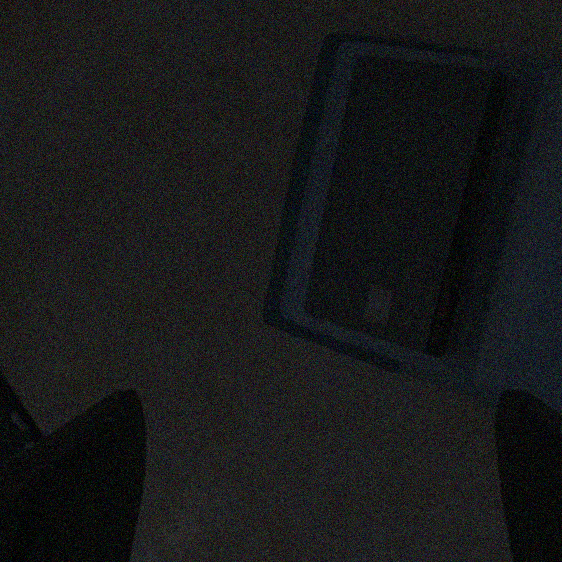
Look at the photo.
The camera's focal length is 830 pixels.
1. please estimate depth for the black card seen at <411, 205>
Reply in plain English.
Depth: 25.3 cm.
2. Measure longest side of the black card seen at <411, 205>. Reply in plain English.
8.5 cm.
